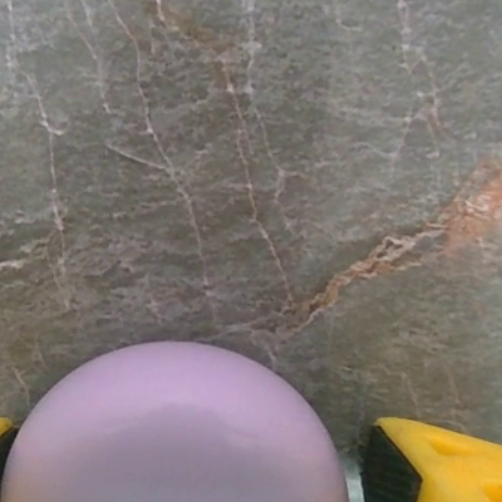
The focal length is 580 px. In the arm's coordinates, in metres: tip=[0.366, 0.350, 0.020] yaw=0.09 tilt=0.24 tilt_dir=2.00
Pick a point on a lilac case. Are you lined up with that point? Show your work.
Lilac case: at (173, 444)
Spot straight below the gripper: (193, 443)
Gap right in the image ≈ -0.001 m
Gap up in the image ≈ 0.010 m
Image right, in the arm's axes = (cos(yaw), sin(yaw)) = (cos(0.09), sin(0.09)) = (0.996, 0.090)
Image up, in the arm's axes = (-sin(yaw), cos(yaw)) = (-0.090, 0.996)
Move = gap right * image right + gap up * image up = -0.001 * (0.996, 0.090) + 0.010 * (-0.090, 0.996) = (-0.002, 0.010) m
New position = tip + move = (0.366, 0.350) + (-0.002, 0.010) = (0.364, 0.360) m
Distance to move = sqrt((-0.002)^2 + 0.010^2) = 0.010 m
Lined up (within 0.02 m)? 0.010 < 0.02, so yes
